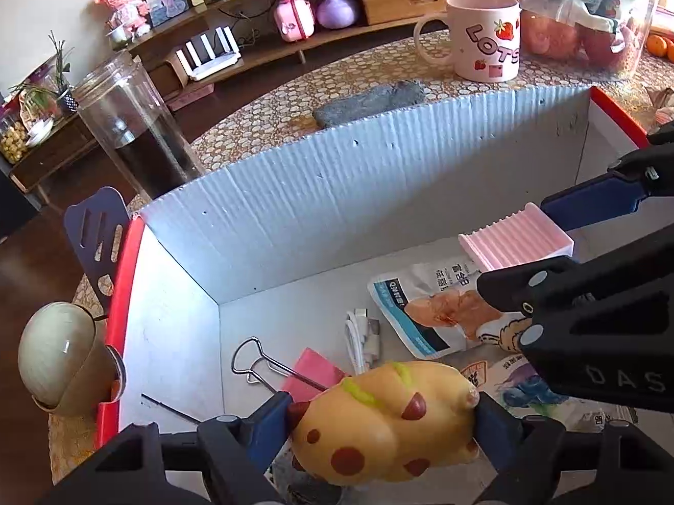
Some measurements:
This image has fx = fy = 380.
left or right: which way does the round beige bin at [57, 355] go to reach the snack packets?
right
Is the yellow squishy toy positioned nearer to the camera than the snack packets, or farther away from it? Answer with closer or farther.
closer
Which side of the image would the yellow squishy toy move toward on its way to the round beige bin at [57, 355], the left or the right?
left
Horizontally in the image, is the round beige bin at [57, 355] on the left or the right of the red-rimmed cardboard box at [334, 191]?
left
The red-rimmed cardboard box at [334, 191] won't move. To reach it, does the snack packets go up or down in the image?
up
